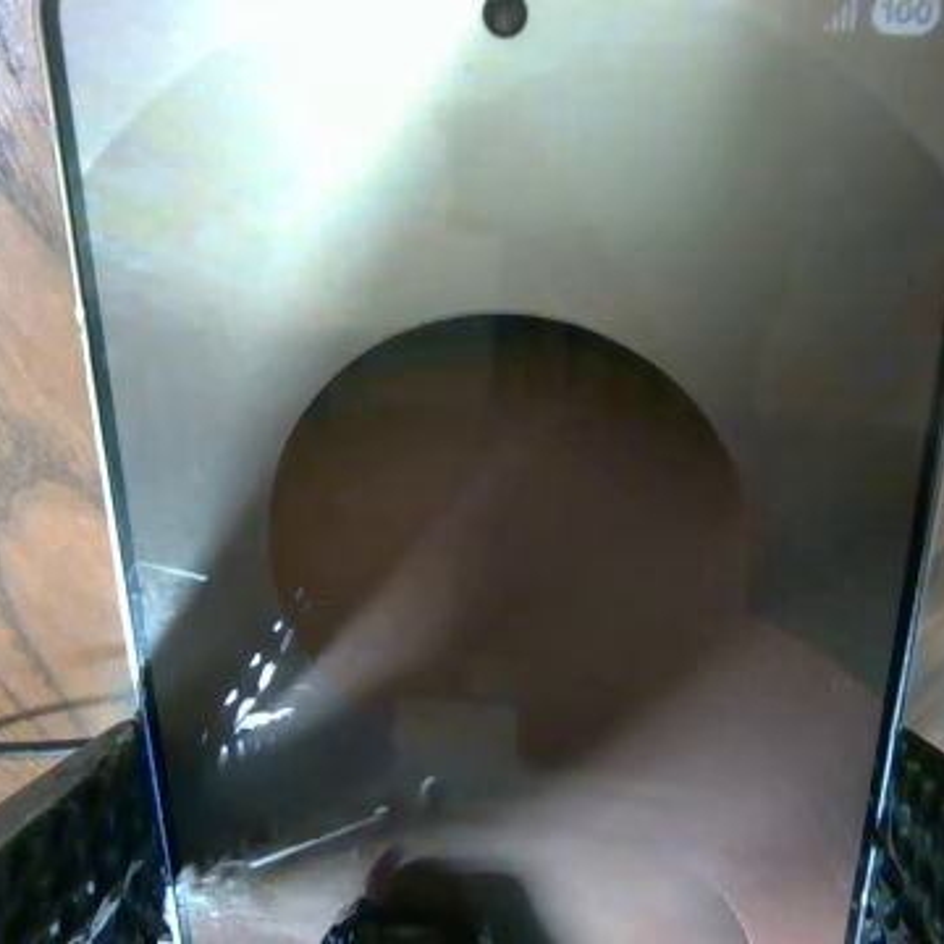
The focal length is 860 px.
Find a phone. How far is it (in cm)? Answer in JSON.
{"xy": [525, 253], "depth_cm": 7.3}
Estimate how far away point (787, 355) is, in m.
0.075
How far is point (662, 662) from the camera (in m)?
0.085
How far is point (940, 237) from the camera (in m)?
0.072
